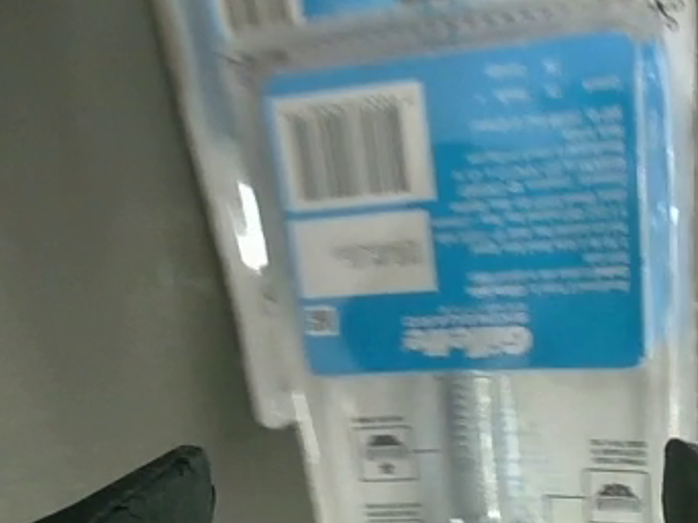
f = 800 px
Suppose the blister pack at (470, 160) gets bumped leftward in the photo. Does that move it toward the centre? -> Yes
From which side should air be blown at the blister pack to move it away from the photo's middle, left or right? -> Left
